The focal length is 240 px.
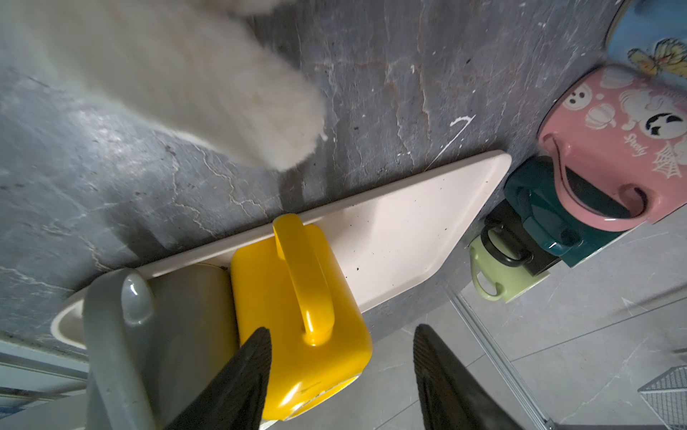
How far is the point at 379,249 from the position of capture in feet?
0.94

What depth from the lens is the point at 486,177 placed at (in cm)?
27.4

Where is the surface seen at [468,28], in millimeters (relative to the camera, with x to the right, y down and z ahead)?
(72, -94, 138)

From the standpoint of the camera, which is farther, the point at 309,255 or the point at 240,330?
the point at 240,330

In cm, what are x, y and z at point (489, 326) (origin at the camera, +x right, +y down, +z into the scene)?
(49.6, 38.9, 81.6)

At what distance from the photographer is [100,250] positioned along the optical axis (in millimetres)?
131

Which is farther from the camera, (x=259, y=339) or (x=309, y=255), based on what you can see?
(x=309, y=255)

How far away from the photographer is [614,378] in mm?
519

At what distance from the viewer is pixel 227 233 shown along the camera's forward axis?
163 millimetres

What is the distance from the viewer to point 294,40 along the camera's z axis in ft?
0.34

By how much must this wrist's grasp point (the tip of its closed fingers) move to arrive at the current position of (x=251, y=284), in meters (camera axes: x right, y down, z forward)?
(-0.059, -0.002, 0.061)

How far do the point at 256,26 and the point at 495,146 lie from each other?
0.789 feet

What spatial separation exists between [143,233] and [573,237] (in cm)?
36.4

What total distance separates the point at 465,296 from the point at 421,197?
31.73 inches

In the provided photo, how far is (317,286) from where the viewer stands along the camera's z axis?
117 millimetres

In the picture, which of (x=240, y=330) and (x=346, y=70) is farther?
(x=240, y=330)

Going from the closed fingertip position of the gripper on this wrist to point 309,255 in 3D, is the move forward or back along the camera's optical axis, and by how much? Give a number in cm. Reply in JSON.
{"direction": "forward", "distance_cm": 3.1}

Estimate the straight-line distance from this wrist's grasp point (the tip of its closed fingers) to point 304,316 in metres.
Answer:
0.03

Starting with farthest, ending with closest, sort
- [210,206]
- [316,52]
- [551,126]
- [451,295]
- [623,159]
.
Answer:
[451,295] > [551,126] > [623,159] > [210,206] > [316,52]

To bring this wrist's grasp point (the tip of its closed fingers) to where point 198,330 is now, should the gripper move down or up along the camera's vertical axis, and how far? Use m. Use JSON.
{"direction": "down", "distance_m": 0.019}

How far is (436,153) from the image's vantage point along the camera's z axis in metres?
0.21

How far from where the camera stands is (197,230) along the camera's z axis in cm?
15.1

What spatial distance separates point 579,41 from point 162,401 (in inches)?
13.89

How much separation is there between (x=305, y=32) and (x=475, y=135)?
0.578ft

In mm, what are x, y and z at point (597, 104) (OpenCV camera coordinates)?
(221, -81, 209)

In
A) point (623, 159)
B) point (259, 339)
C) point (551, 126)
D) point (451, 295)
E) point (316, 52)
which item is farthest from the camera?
point (451, 295)

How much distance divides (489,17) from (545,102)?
0.460 ft
